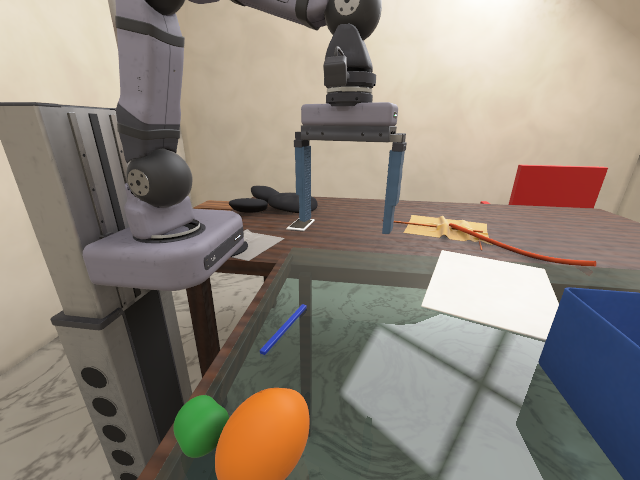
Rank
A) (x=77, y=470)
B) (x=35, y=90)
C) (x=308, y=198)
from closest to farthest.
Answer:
(x=308, y=198)
(x=77, y=470)
(x=35, y=90)

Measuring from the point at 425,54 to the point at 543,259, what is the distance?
2377 mm

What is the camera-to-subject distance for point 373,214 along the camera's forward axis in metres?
1.403

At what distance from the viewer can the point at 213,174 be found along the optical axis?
3226mm

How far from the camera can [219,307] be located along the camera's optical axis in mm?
1907

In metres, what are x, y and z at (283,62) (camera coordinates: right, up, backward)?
(-0.343, 1.667, -2.732)

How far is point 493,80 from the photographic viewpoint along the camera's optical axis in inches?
100.47

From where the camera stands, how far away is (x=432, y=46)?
2526mm

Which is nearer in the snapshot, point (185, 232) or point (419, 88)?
point (185, 232)

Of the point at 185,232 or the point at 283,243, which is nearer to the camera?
the point at 185,232

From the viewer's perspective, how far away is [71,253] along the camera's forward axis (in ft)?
1.702

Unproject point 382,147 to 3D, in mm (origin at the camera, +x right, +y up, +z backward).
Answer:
(618, 915, -2878)

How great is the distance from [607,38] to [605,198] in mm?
1357

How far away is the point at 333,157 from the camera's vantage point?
2979 millimetres

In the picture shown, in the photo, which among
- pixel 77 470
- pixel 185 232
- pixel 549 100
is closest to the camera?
pixel 185 232

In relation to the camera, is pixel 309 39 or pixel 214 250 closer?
pixel 214 250

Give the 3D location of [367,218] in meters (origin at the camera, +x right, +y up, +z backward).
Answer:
(0.219, 0.099, -1.340)

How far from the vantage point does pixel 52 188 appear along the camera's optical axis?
0.476 m

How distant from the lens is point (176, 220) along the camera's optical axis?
0.580 metres

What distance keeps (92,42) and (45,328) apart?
1.662m

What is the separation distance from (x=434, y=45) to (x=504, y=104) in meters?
0.816

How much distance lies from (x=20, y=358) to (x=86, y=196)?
5.181 feet

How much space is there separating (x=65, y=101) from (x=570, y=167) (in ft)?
9.431
